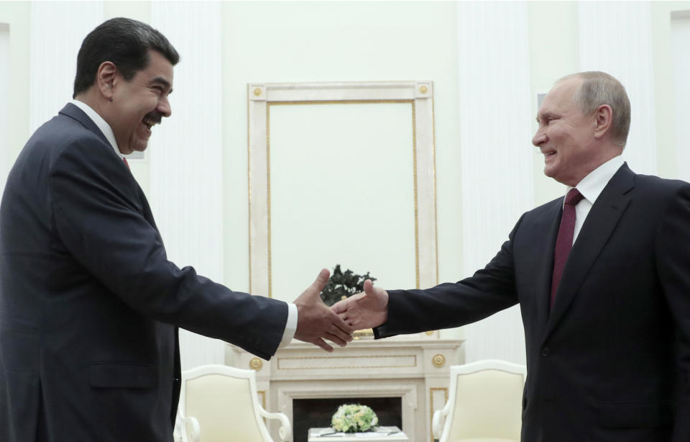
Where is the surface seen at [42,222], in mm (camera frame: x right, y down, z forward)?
(-816, 3, 2170)

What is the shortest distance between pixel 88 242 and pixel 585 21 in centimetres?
756

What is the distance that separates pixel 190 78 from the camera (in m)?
8.57

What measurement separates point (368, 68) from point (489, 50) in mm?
1309

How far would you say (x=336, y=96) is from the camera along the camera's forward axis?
866cm

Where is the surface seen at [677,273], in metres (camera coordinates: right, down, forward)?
(0.94, 0.15, 2.28)

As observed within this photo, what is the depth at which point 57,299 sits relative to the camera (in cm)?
213

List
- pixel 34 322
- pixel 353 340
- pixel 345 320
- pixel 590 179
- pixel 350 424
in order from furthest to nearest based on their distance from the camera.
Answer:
pixel 353 340, pixel 350 424, pixel 345 320, pixel 590 179, pixel 34 322

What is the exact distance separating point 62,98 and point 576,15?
5589 mm

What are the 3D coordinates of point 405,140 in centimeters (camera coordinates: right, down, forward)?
(65, -87, 864)

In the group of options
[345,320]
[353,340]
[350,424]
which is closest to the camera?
[345,320]

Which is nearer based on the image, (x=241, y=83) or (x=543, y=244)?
(x=543, y=244)

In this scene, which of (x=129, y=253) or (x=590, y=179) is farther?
(x=590, y=179)

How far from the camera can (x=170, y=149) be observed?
28.0 ft

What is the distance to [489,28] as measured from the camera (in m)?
8.65

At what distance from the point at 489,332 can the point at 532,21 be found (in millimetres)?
3376

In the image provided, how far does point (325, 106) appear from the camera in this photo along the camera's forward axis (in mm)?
8703

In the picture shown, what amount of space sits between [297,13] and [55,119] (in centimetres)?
672

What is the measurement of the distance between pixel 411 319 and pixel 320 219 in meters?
5.49

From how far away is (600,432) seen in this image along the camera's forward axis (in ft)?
7.53

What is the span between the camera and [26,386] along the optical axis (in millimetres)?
2096

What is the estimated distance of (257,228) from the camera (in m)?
8.48

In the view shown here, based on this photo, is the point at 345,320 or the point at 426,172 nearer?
the point at 345,320
